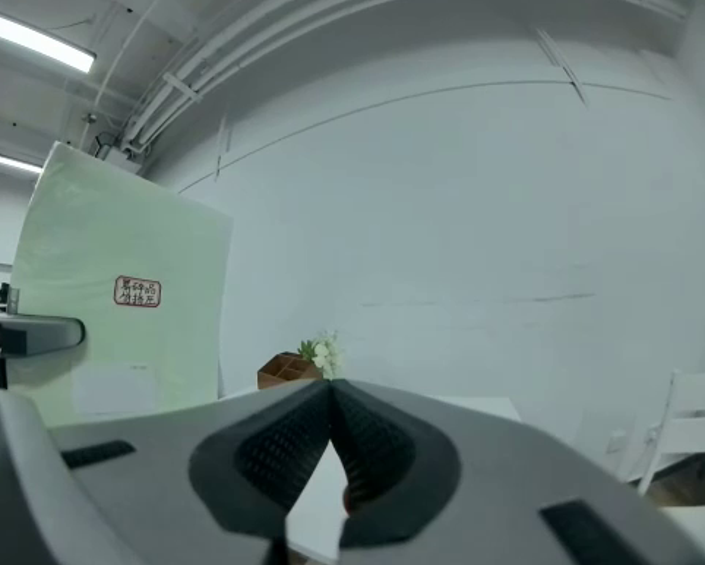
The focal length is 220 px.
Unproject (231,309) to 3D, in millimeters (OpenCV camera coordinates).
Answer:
(-800, 190, 1339)

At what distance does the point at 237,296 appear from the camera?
1.326 metres

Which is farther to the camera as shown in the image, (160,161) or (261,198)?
(160,161)

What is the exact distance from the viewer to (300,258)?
1163mm

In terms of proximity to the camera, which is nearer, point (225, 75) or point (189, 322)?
point (189, 322)

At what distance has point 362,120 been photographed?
3.585ft

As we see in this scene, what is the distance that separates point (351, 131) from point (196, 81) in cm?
149.9

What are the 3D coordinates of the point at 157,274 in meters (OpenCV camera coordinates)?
(-0.223, -0.006, 0.197)

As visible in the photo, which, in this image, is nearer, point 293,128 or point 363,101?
point 363,101

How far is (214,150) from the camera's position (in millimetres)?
1674

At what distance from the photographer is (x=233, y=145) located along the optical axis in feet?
5.146

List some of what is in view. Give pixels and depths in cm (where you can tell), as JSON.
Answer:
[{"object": "small plant", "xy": [306, 350], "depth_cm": 79.7}, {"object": "panel", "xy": [117, 292]}]

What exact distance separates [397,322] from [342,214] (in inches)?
23.16

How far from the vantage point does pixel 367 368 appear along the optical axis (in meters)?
0.988

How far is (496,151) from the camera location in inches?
33.20

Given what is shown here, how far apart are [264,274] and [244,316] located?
31.0 centimetres

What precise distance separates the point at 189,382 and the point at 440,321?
2.885ft

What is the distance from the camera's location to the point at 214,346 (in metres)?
0.267
